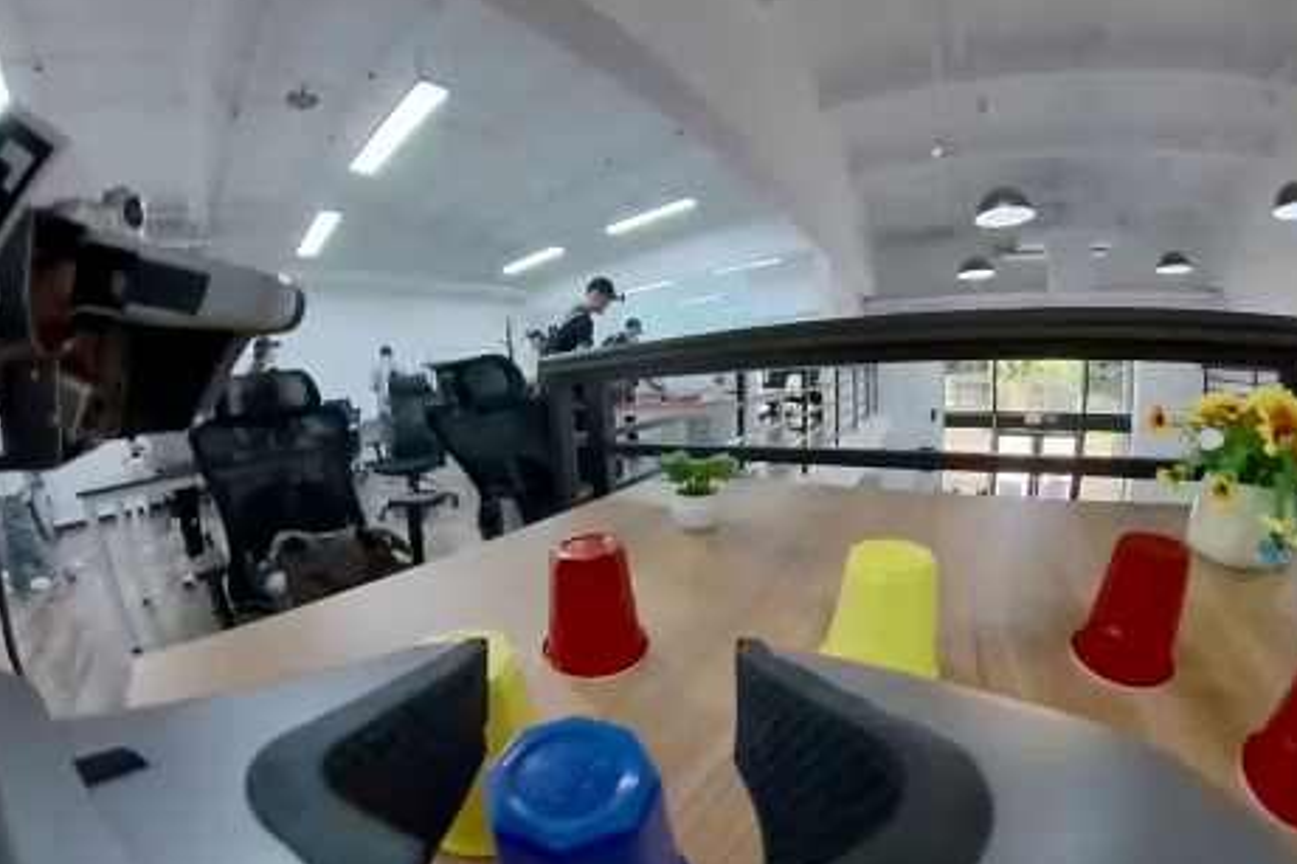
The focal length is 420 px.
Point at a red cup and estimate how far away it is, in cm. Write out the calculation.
Position in the image: (597, 609)
Edge pixels: (550, 605), (634, 605)
Span in the image = 634 - 550 = 84 px
Physical span ≈ 5.3 cm
Distance = focal length × physical span / span in the image = 420 × 5.3 / 84 = 26.5 cm
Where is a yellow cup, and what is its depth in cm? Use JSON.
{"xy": [507, 693], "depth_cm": 14.2}
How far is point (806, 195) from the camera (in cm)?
278.5
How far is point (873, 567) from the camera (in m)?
0.20
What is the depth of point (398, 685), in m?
0.07
